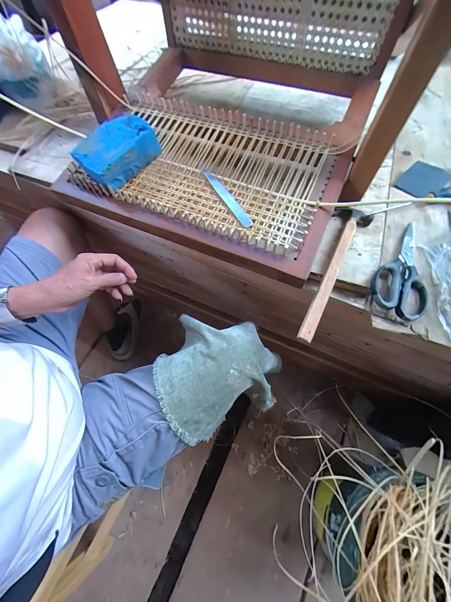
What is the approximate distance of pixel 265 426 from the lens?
2.470ft

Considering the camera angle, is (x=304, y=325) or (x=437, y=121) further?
(x=437, y=121)

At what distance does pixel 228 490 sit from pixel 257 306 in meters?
0.562

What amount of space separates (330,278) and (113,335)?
0.719m

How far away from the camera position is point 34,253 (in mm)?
476

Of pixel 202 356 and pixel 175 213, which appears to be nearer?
pixel 202 356

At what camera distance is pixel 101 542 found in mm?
585

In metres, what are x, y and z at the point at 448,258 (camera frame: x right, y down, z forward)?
(0.361, -0.069, 0.378)

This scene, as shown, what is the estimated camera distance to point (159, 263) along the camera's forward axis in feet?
1.999

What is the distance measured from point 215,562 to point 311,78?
4.074 ft

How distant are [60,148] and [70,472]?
2.134 feet

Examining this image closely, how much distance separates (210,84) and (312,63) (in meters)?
0.314

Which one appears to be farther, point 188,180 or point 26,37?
point 26,37

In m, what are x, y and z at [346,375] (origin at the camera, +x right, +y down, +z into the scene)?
(0.370, 0.228, 0.715)

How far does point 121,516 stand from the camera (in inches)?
26.37

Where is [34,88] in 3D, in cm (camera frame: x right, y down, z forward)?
(-44.0, -49.1, 53.8)

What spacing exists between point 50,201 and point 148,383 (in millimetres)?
502

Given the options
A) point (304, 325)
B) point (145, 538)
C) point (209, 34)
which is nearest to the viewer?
point (304, 325)

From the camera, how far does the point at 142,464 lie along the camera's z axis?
34.9 cm

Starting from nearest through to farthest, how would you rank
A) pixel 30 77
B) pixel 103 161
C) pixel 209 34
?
pixel 103 161 → pixel 30 77 → pixel 209 34

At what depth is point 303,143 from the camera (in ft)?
1.428

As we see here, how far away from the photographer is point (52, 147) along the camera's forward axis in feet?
1.758

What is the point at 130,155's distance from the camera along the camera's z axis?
40.0cm
